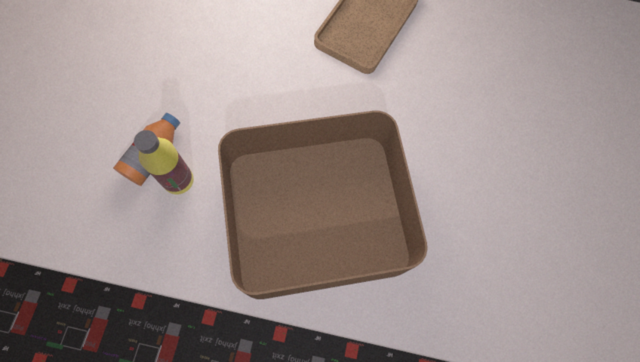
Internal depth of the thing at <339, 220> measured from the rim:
0.10 m
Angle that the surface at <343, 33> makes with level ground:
0°
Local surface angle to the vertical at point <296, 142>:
0°
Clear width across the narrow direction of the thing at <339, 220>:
0.24 m
